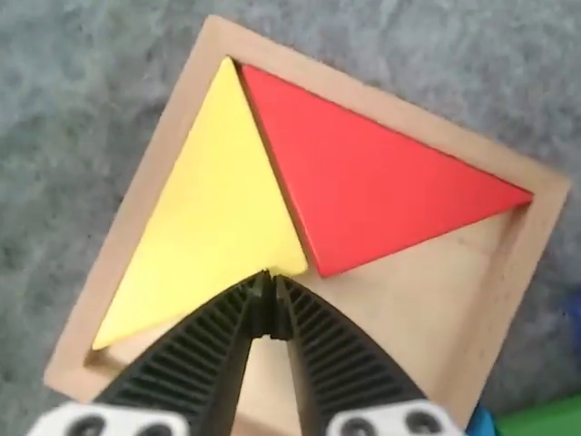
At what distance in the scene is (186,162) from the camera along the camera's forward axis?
0.123 m

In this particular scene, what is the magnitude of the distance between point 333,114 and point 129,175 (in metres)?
0.067

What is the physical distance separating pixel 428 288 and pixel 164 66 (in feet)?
0.359

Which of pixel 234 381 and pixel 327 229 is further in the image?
pixel 327 229

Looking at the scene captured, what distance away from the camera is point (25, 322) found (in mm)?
128

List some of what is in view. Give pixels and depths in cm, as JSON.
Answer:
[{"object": "red triangle", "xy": [364, 185], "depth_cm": 12.2}, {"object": "yellow triangle", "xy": [204, 219], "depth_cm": 12.2}]

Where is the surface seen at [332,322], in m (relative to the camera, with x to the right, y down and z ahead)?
(0.008, 0.026, 0.103)

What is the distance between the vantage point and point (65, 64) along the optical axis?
131 mm

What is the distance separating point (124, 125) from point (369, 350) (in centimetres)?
10.0

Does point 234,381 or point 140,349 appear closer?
point 234,381

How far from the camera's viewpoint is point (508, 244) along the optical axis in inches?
4.97

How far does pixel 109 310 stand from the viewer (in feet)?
0.400

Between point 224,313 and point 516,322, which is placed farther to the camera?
point 516,322

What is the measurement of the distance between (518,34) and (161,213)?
127mm

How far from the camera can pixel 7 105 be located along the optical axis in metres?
0.130

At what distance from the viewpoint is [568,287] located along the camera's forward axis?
132 mm

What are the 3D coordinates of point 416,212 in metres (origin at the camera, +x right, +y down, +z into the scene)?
(0.035, -0.002, 0.122)

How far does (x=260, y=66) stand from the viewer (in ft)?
0.403
